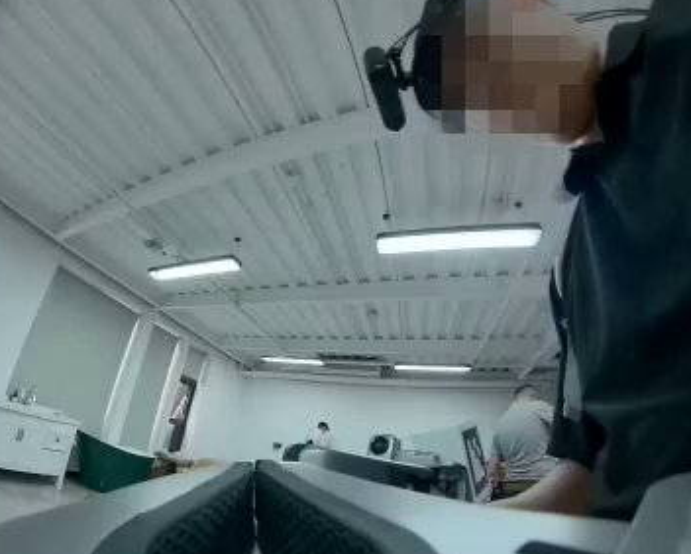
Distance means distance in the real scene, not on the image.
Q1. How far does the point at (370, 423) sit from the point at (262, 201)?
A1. 4.26 metres

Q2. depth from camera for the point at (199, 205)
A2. 2.42 metres

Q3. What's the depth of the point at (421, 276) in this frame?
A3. 3.31 metres

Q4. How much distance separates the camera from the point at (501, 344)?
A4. 4.59 metres

